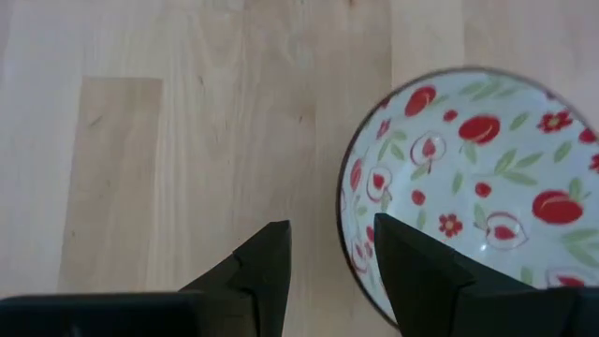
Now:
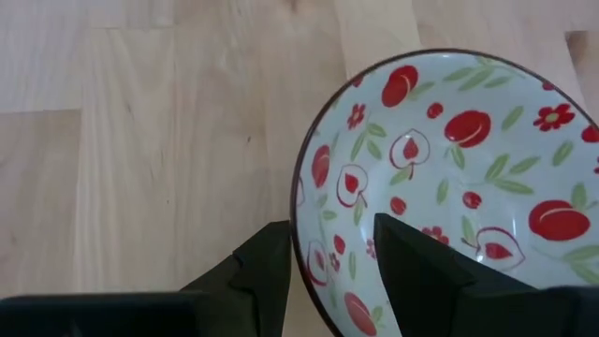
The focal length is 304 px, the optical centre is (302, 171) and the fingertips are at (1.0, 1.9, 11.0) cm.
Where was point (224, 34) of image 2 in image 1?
[286, 21]
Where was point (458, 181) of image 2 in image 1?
[470, 173]
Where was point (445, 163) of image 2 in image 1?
[459, 158]
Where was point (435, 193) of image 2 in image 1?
[451, 184]
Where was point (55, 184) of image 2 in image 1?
[139, 142]
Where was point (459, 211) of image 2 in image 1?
[471, 199]
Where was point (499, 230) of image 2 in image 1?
[506, 215]
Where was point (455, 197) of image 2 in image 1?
[468, 188]
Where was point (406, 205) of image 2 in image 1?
[425, 196]
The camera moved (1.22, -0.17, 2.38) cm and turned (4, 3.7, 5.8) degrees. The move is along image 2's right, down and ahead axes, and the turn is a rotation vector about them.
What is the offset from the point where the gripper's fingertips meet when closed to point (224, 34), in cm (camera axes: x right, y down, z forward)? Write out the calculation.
Match in image 1: (286, 21)
Lens distortion: small
Without the rotation = (286, 21) rotated by (-4, -3.7, -5.8) degrees = (253, 49)
Parallax in x = 253 - 224 = 29 px
Pixels from centre = 253 - 302 = -49 px
Depth = (focal length × move right - pixels from centre × move ahead) / parallax = (304 × 1.22 - (-49) × 2.38) / 29 = (370.88 - (-116.62)) / 29 = 487.5 / 29 = 16.8 cm
Right of the camera = (x - centre x) × depth / focal length = (224 - 302) × 16.8 / 304 = -4.3 cm
Down from the camera = (y - centre y) × depth / focal length = (34 - 171) × 16.8 / 304 = -7.6 cm
From the fingertips = (right, down, depth) - fingertips = (-4.3, -7.6, 16.8) - (1.0, 1.9, 11.0) = (-5.3, -9.5, 5.8) cm
Between the fingers? no
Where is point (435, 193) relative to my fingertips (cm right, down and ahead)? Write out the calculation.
Match in image 1: (451, 184)
Lens distortion: small
Without the rotation = (451, 184) rotated by (-4, -3.7, -5.8) degrees = (429, 191)
Parallax in x = 429 - 435 = -6 px, too small to triangulate
Estimated depth ≈ 13.5 cm
Right of the camera = (x - centre x) × depth / focal length = (435 - 302) × 13.5 / 304 = 5.9 cm
Down from the camera = (y - centre y) × depth / focal length = (193 - 171) × 13.5 / 304 = 1.0 cm
From the fingertips = (right, down, depth) - fingertips = (5.9, 1.0, 13.5) - (1.0, 1.9, 11.0) = (4.9, -0.9, 2.5) cm
Between the fingers? no
